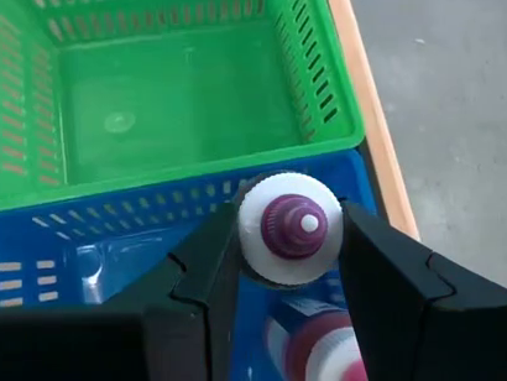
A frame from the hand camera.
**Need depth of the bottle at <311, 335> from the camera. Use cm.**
12.4

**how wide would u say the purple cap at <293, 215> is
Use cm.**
1.5

